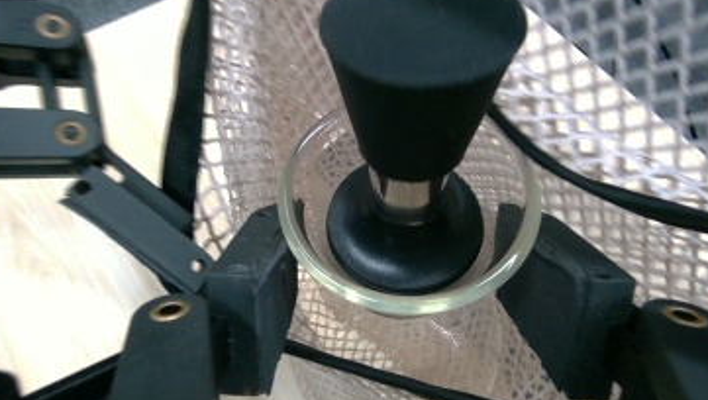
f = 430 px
(1) how far is it the spot at (591, 387) to the spot at (673, 336)
[meters] Tell me briefly.
Solution: roughly 0.018 m
(2) distance from camera to the spot at (552, 334), in meters? Tell me briefly.
Solution: The depth is 0.075 m.
(3) How far is the spot at (673, 336) from me, looking through this camera, in meters? Tell me briefly.
Solution: It's roughly 0.060 m from the lens.
(4) Is the spot at (140, 169) in excess of 0.2 m from the lens? Answer yes or no.
Solution: Yes.
(5) Find the distance between the spot at (112, 106) and the camera. [meters] Tell me briefly.
Solution: Depth: 0.386 m.
(6) camera-to-spot at (32, 10) minus camera-to-spot at (591, 387), in meters? Tell me briefly.
Solution: 0.047 m.
(7) what is distance of the spot at (361, 236) to the camera
[meters] Tell me briefly.
Solution: It's roughly 0.078 m from the lens.
